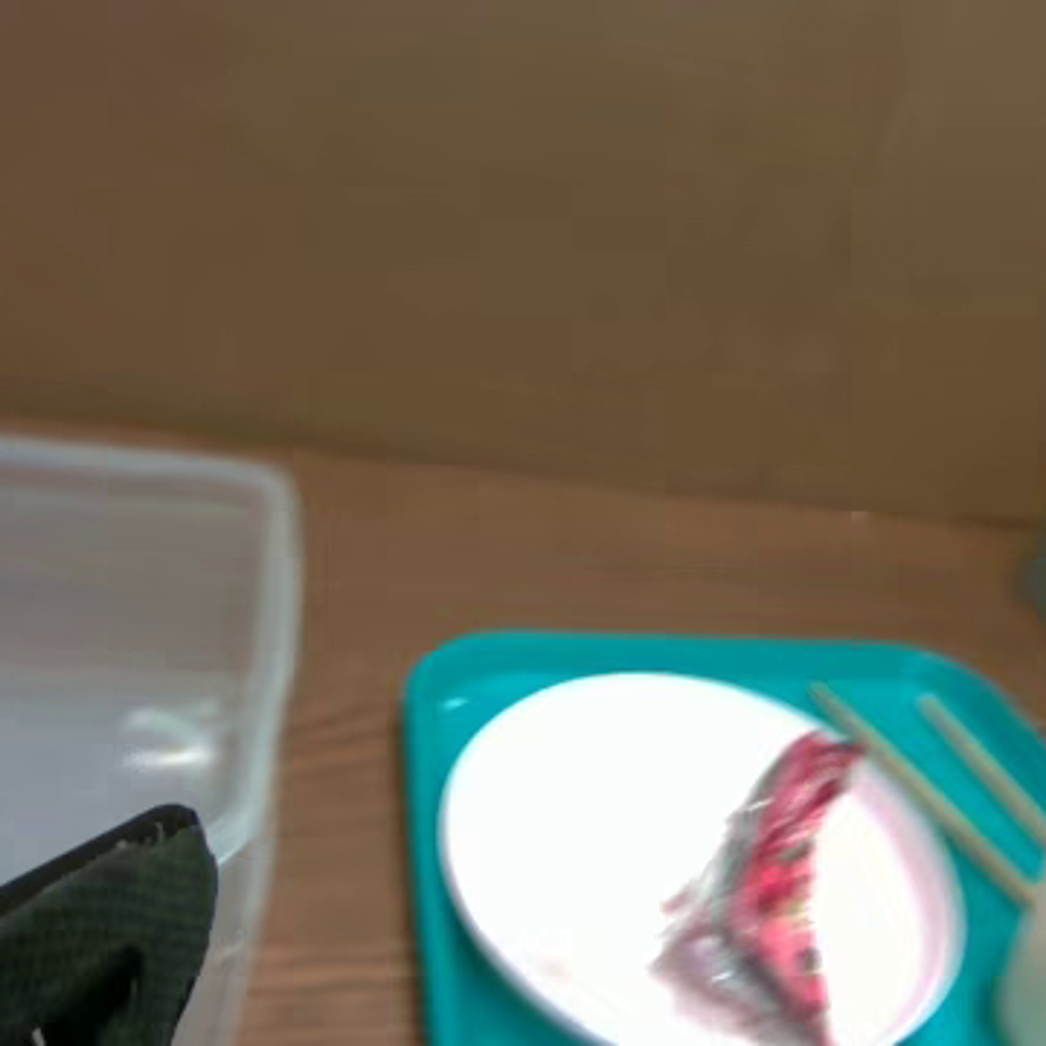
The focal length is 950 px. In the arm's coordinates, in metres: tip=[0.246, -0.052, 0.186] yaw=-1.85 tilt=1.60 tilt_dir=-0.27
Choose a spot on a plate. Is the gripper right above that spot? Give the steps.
Plate: pixel (565, 844)
Going straight down, the gripper lands: below the picture
Gap right in the picture ≈ 0.010 m
Gap up in the picture ≈ 0.190 m
Picture right, in the arm's axes = (cos(yaw), sin(yaw)) = (cos(-1.85), sin(-1.85)) = (-0.276, -0.961)
Picture up, in the arm's axes = (-sin(yaw), cos(yaw)) = (0.961, -0.276)
Move = gap right * picture right + gap up * picture up = 0.010 * (-0.276, -0.961) + 0.190 * (0.961, -0.276) = (0.180, -0.062) m
Target = tip + move = (0.246, -0.052) + (0.180, -0.062) = (0.426, -0.114) m
Length of the move = sqrt(0.180^2 + (-0.062)^2) = 0.190 m
Lined up (within 0.02 m)? 0.190 >= 0.02, so no
